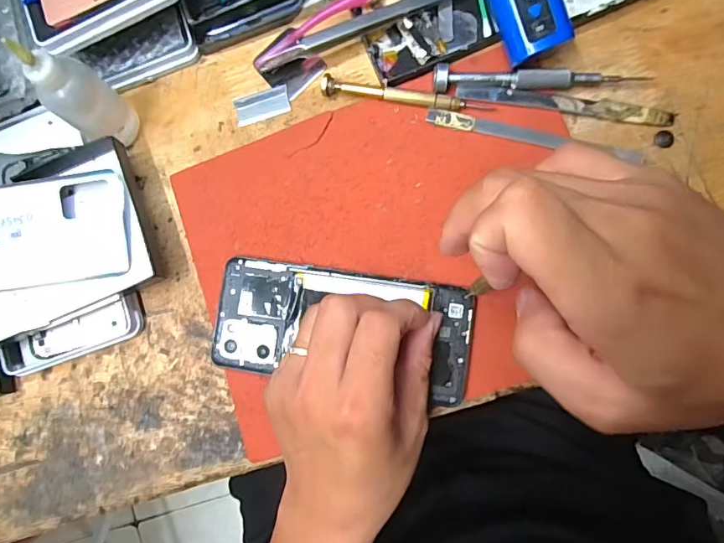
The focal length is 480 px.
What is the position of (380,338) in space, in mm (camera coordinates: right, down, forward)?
(8, 33, 238)

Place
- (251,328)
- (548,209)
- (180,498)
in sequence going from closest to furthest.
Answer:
1. (548,209)
2. (251,328)
3. (180,498)

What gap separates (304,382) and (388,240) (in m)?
0.113

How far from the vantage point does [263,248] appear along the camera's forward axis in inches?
12.57

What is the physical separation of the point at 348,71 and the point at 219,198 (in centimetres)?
12.4

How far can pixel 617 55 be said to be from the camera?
319mm

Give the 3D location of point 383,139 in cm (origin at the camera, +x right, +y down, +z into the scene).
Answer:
(1.3, -8.7, 32.1)

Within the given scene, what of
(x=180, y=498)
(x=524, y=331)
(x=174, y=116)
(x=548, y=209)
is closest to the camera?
(x=548, y=209)

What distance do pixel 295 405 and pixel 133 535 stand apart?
97.6cm

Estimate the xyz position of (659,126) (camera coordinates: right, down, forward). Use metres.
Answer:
(0.179, -0.088, 0.313)

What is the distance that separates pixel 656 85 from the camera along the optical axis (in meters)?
0.319

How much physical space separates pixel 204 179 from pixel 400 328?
0.591 feet

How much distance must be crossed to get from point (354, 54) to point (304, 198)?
10.6 centimetres

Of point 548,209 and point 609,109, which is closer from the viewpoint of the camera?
point 548,209

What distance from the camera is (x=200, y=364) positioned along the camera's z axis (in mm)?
319

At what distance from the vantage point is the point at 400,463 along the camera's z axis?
10.13 inches

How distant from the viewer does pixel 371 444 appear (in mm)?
235

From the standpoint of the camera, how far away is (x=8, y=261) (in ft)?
1.020

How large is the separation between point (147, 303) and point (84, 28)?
179 millimetres

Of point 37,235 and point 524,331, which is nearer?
point 524,331

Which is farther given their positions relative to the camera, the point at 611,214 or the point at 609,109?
the point at 609,109

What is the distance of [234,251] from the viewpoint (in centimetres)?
31.8

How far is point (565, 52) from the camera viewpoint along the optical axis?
32.4 cm
